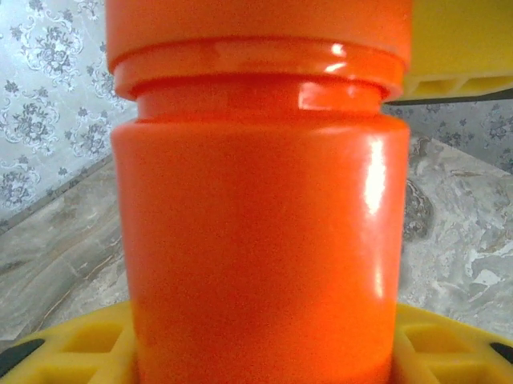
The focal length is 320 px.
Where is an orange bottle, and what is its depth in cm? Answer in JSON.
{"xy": [260, 160], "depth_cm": 4.5}
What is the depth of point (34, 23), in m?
0.318
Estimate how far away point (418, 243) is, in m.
0.415
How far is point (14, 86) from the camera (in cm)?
32.9
